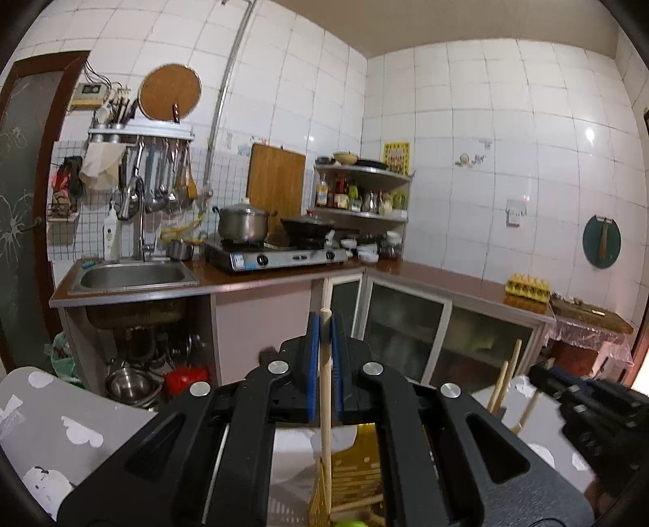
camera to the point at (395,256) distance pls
1.87 m
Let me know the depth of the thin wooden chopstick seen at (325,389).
0.11 m
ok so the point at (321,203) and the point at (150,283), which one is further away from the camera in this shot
the point at (321,203)
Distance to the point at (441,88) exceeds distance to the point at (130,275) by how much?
0.74 m
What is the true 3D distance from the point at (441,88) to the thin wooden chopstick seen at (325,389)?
2.23 m
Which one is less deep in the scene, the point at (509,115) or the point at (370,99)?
the point at (509,115)
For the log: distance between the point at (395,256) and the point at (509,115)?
1.43 m
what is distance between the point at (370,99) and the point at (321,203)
1.21 m
